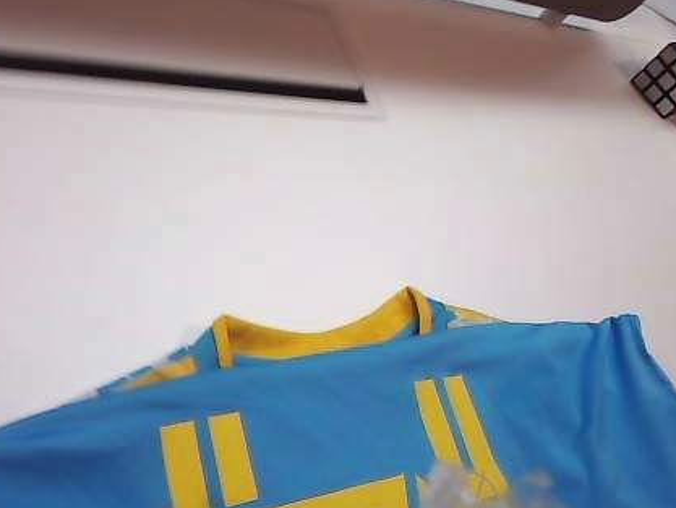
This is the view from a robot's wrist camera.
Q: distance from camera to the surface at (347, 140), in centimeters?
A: 50.8 cm
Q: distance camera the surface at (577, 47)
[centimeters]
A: 78.7 cm
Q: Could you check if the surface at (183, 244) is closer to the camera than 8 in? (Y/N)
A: N
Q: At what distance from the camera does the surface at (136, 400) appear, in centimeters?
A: 32.3 cm
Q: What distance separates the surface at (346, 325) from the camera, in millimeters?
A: 413 mm
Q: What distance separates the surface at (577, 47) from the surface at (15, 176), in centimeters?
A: 61.9 cm
